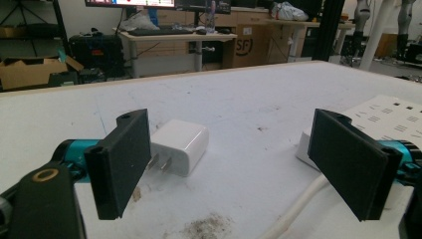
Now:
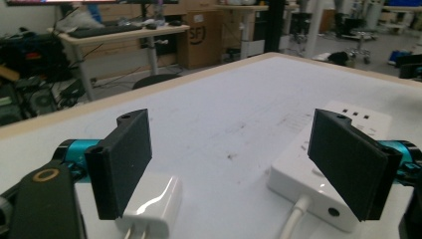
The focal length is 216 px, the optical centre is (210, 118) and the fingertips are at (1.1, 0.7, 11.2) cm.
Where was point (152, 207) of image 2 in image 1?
[178, 140]
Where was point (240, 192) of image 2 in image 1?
[266, 156]
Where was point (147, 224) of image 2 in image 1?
[170, 156]
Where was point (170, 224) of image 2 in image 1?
[192, 161]
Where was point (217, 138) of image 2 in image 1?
[250, 114]
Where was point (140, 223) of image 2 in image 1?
[164, 155]
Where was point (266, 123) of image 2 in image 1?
[302, 110]
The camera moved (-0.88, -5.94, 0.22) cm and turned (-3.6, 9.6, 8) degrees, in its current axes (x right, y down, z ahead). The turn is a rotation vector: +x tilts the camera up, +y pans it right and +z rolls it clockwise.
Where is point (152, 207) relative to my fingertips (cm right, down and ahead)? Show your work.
Match in image 1: (178, 140)
Lens distortion: small
Without the rotation = (178, 140) rotated by (3.6, -9.6, -8) degrees = (143, 134)
Parallax in y = 134 - 207 = -73 px
Pixels from centre = 134 - 118 = 16 px
Depth = (focal length * move down - pixels from centre * move ahead) / parallax = (216 * (-5.94) - 16 * 0.22) / (-73) = (-1283.04 - 3.52) / (-73) = -1286.56 / (-73) = 17.6 cm
Right of the camera = (x - centre x) * depth / focal length = (152 - 210) * 17.6 / 216 = -4.7 cm
Down from the camera = (y - centre y) * depth / focal length = (207 - 118) * 17.6 / 216 = 7.3 cm
From the fingertips = (right, down, depth) - fingertips = (-4.7, 7.3, 17.6) - (1.1, 0.7, 11.2) = (-5.8, 6.6, 6.4) cm
If I closed now, would that point be between the fingertips? no
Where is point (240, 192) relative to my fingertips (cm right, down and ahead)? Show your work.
Match in image 1: (266, 156)
Lens distortion: small
Without the rotation = (266, 156) rotated by (3.6, -9.6, -8) degrees = (232, 136)
Parallax in y = 136 - 192 = -56 px
Pixels from centre = 136 - 118 = 18 px
Depth = (focal length * move down - pixels from centre * move ahead) / parallax = (216 * (-5.94) - 18 * 0.22) / (-56) = (-1283.04 - 3.96) / (-56) = -1287 / (-56) = 23.0 cm
Right of the camera = (x - centre x) * depth / focal length = (240 - 210) * 23.0 / 216 = 3.2 cm
Down from the camera = (y - centre y) * depth / focal length = (192 - 118) * 23.0 / 216 = 7.9 cm
From the fingertips = (right, down, depth) - fingertips = (3.2, 7.9, 23.0) - (1.1, 0.7, 11.2) = (2.1, 7.2, 11.8) cm
If I closed now, would that point be between the fingertips? no
